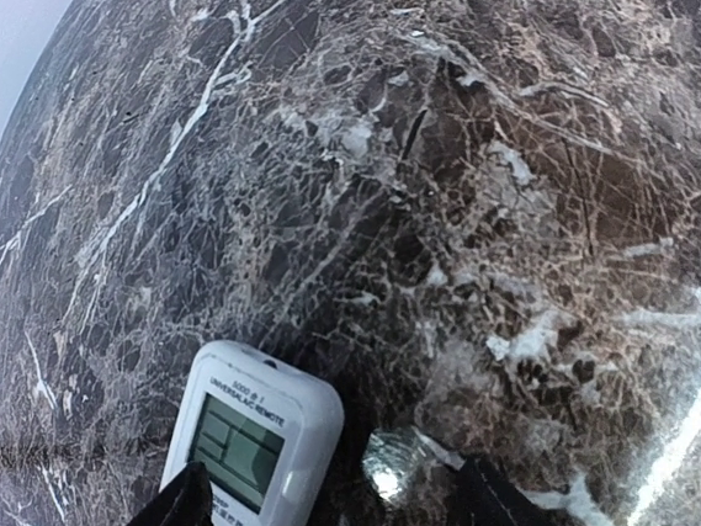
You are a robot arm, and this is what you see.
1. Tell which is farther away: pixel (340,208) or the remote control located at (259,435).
pixel (340,208)
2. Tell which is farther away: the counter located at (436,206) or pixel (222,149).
pixel (222,149)
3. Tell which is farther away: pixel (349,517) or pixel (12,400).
pixel (12,400)
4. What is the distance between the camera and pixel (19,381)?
224 mm
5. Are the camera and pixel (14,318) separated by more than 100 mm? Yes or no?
yes
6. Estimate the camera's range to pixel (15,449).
219 mm
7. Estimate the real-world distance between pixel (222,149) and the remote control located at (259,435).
110 mm
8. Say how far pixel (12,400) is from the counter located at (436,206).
314 mm
